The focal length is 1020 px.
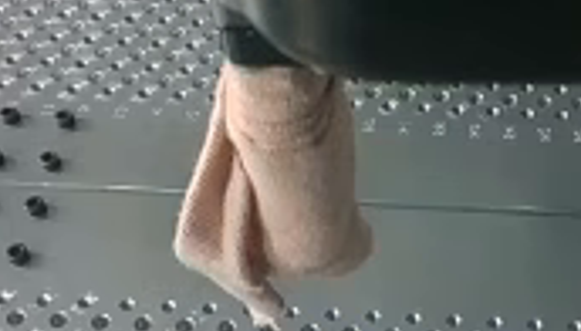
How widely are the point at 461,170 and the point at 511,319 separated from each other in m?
0.096

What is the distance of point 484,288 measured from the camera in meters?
0.504

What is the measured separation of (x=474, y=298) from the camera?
50.1 centimetres

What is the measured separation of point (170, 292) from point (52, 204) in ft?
0.282

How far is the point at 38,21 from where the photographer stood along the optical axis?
645 mm

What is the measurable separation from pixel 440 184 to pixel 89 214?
0.184 meters

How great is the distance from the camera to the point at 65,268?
1.739 feet

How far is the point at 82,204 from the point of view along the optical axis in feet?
1.821

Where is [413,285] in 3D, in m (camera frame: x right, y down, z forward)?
(0.061, 0.060, 0.510)

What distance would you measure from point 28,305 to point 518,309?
9.35 inches

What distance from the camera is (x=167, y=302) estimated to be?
514mm

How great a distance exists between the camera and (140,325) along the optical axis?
0.511 m

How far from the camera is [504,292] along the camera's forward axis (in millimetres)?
503

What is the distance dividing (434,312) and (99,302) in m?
0.163

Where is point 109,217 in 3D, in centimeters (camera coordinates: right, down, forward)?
(-9.2, 2.7, 54.9)

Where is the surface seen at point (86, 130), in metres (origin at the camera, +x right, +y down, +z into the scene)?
(-0.111, -0.019, 0.588)

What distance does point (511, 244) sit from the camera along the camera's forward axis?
1.705ft
